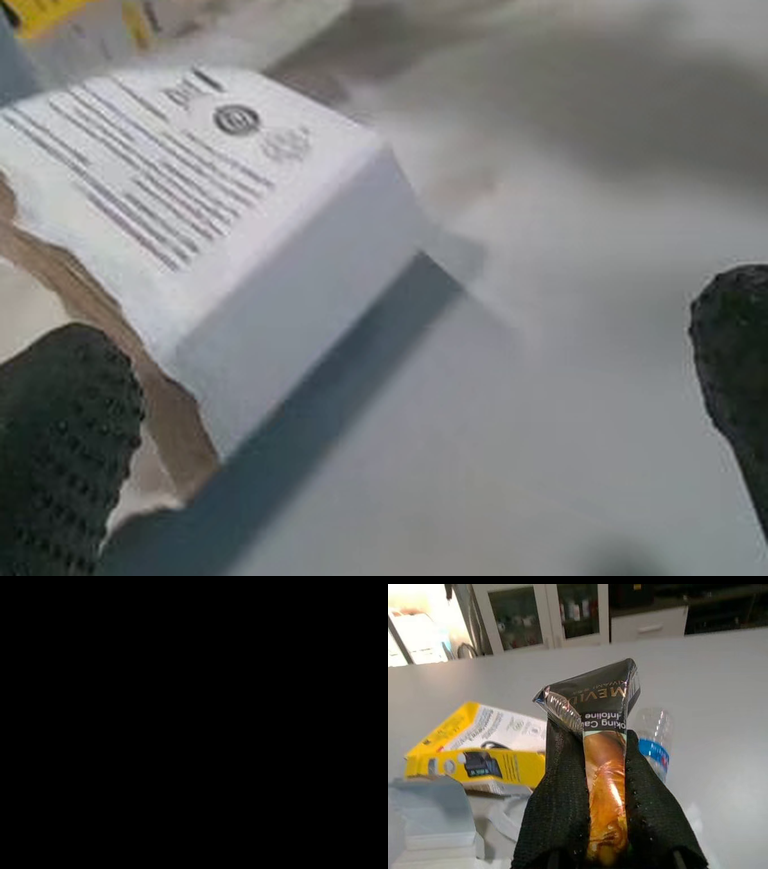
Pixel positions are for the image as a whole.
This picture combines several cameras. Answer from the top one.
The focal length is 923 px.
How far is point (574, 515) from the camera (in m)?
0.175
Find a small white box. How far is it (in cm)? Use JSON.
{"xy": [190, 215], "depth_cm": 17.8}
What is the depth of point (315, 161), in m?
0.188
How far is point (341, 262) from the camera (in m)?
0.188
